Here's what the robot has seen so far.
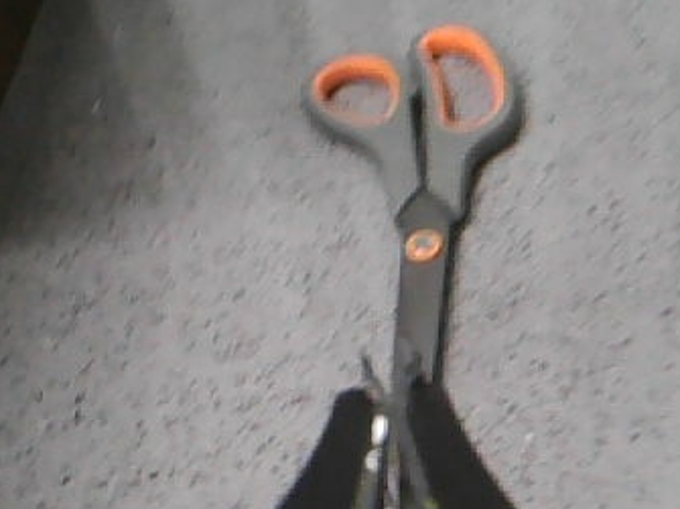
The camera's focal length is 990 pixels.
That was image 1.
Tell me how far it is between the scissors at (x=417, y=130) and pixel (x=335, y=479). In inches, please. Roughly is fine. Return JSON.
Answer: {"value_in": 10}
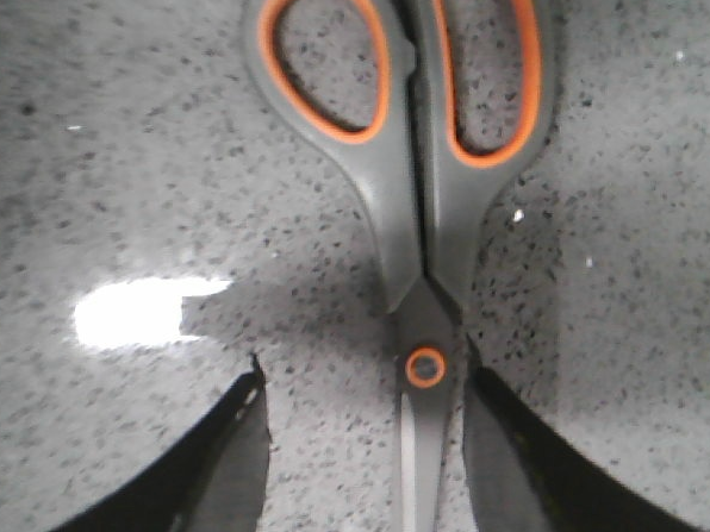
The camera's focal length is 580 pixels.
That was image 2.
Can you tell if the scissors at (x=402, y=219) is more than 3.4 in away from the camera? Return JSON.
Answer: {"value": true}
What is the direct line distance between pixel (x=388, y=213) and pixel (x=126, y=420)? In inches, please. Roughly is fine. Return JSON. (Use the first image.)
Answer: {"value_in": 4}
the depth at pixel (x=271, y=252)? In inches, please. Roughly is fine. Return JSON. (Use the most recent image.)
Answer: {"value_in": 6}
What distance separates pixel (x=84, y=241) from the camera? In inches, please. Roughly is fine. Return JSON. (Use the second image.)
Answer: {"value_in": 6}
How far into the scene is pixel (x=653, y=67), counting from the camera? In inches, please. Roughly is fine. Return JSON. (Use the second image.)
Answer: {"value_in": 6}
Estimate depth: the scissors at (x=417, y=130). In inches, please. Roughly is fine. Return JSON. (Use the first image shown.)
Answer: {"value_in": 14}
